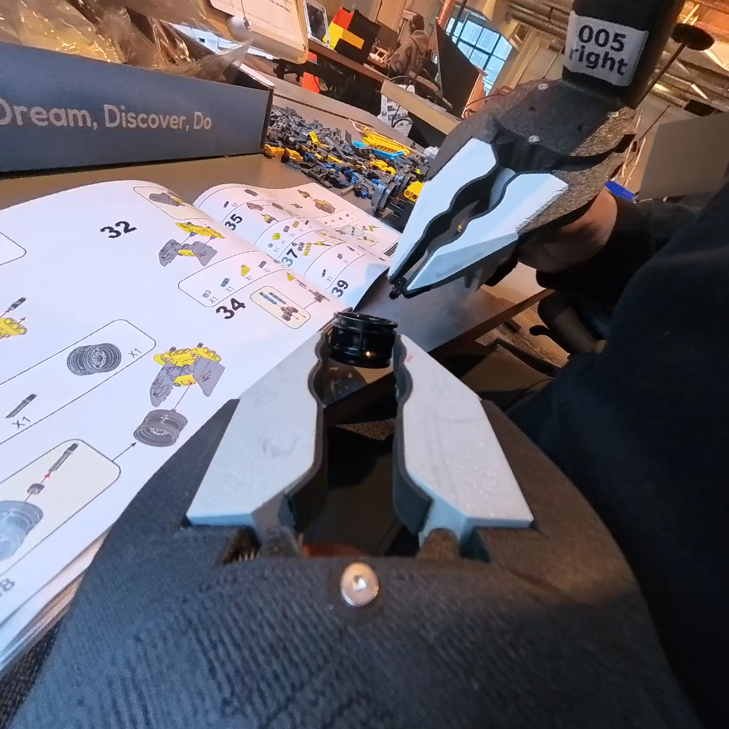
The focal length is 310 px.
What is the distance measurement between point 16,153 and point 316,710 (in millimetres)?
261

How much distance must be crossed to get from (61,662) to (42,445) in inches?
2.62

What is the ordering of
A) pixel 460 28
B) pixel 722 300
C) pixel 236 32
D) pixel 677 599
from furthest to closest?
pixel 460 28, pixel 236 32, pixel 722 300, pixel 677 599

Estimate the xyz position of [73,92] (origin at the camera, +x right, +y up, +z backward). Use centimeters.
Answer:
(-15.6, 14.5, -16.8)

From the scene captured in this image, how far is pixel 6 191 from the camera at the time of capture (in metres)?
0.16

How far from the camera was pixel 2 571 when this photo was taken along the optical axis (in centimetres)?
6.9

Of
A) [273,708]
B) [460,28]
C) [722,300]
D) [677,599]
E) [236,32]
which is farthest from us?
[460,28]

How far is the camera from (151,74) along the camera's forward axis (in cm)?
19.7

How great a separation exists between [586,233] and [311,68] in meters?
2.39

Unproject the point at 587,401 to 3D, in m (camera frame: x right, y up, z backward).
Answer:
(0.125, -0.021, -0.176)

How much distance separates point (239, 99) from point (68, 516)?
33.1 cm

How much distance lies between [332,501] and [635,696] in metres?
0.21

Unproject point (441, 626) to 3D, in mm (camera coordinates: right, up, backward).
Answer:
(11, -38, -45)

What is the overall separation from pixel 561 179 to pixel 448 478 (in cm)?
18.1

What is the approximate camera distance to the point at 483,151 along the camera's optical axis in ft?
0.60

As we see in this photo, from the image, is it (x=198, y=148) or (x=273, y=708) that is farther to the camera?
(x=198, y=148)

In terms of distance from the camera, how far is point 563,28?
4.69 m

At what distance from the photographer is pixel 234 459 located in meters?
0.07

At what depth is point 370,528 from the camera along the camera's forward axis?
0.22m

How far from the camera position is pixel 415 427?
0.275 feet

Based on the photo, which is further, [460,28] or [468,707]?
[460,28]

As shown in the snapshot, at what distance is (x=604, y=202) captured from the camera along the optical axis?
0.22 meters

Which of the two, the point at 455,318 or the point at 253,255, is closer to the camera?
the point at 253,255
